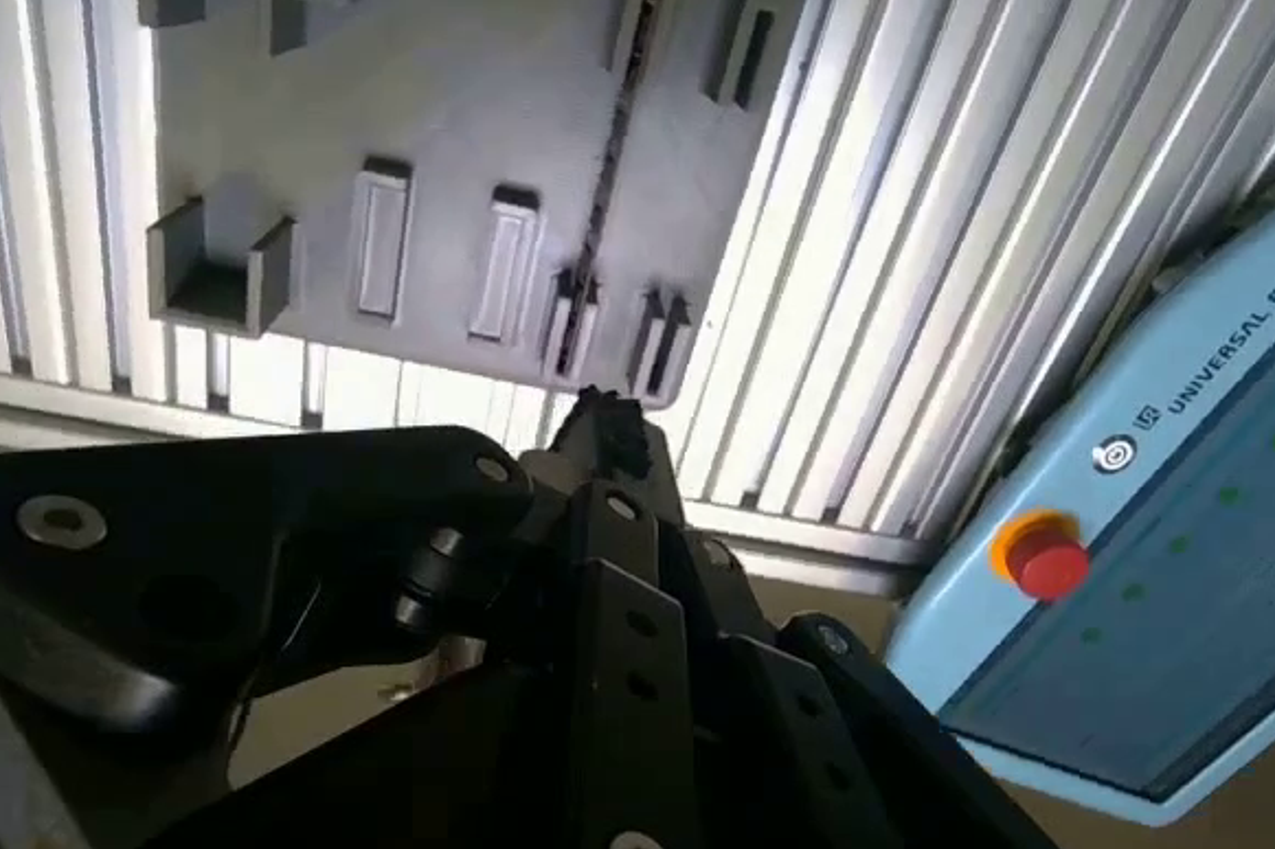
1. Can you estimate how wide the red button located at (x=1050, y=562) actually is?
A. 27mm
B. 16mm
A.
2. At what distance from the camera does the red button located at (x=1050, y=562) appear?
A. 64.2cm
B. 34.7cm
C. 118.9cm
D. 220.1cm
B.
